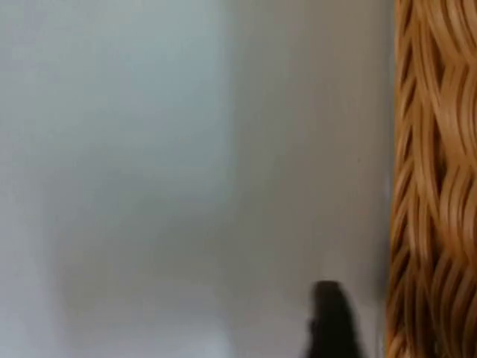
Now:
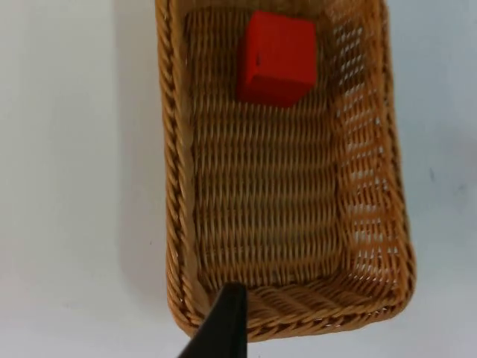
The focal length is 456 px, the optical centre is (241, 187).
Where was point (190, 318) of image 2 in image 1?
out of view
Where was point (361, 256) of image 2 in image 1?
out of view
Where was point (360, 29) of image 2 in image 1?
out of view
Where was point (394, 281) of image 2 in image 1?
out of view
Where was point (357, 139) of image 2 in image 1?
out of view
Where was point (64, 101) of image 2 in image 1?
[26, 164]
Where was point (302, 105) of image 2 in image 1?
out of view
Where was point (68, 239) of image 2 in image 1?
out of view
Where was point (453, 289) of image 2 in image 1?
out of view
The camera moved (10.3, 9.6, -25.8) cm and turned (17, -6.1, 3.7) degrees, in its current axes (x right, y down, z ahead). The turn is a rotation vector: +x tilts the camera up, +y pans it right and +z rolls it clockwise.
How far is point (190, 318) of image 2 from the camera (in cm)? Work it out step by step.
Match in image 1: out of view, so can't triangulate
Depth by eye ~ 29.3 cm
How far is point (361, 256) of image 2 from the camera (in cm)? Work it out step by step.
Match in image 1: out of view, so can't triangulate
Depth by eye ~ 38.0 cm
